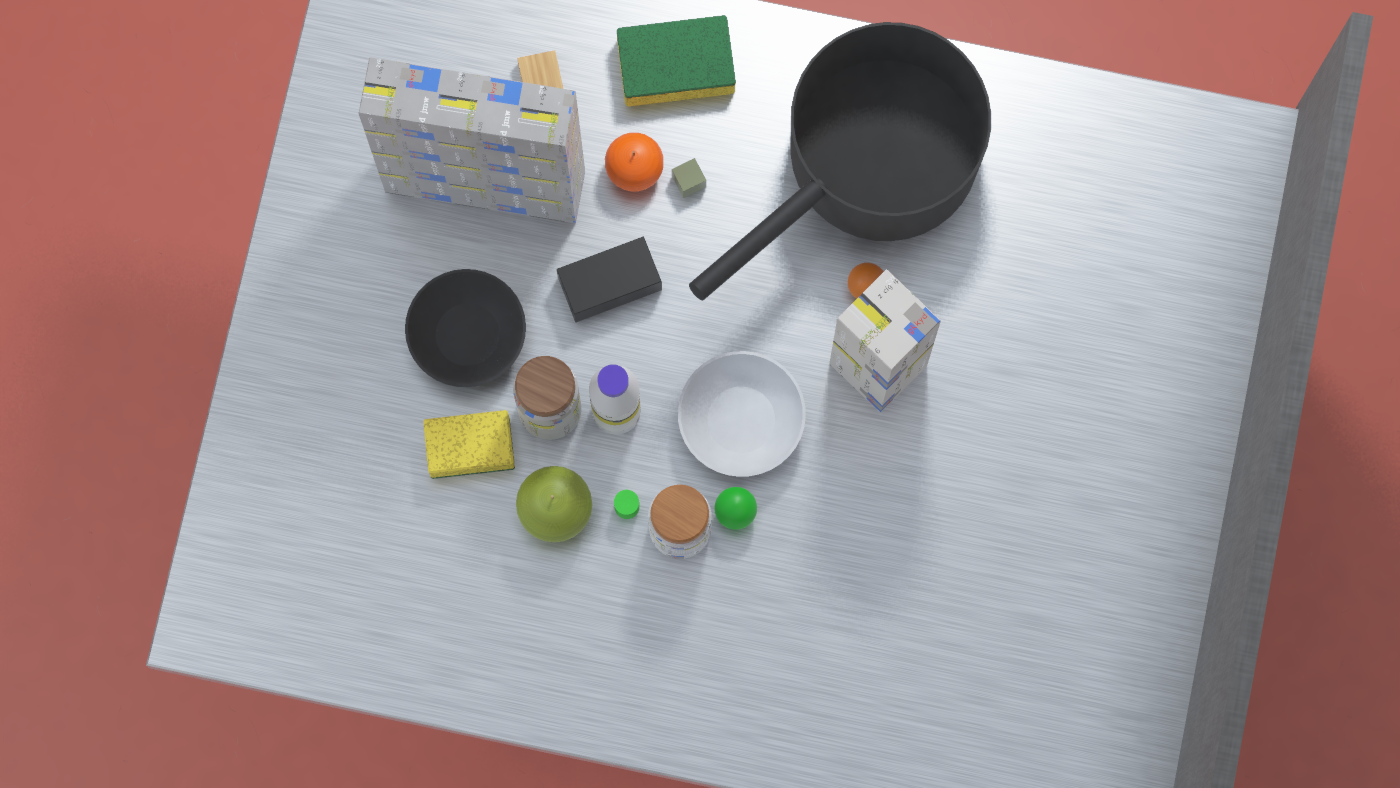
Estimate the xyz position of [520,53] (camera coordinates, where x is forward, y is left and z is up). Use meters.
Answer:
(3.643, 0.185, 0.351)

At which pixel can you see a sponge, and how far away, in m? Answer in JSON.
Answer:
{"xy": [676, 60], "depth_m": 3.602}

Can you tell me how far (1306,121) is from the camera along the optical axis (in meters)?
3.539

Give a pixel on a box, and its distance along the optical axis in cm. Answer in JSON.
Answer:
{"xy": [474, 139], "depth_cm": 334.9}

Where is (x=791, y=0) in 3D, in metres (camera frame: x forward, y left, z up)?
(4.351, -0.113, 0.484)

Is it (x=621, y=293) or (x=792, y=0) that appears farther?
(x=792, y=0)

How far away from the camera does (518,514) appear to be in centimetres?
350.3

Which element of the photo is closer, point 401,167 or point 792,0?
point 401,167

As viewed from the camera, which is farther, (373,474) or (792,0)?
(792,0)

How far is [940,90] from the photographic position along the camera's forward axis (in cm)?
363.1

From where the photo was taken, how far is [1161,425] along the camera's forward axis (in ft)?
11.695

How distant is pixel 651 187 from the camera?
11.857 feet

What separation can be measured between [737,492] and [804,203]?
294 millimetres

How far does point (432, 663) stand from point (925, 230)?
26.09 inches

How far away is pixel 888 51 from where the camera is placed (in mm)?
3609

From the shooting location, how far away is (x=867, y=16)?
434.7 centimetres

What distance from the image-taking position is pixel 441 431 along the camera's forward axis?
11.576 ft

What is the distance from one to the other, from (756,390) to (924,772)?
0.419 meters

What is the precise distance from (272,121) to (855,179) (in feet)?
3.247
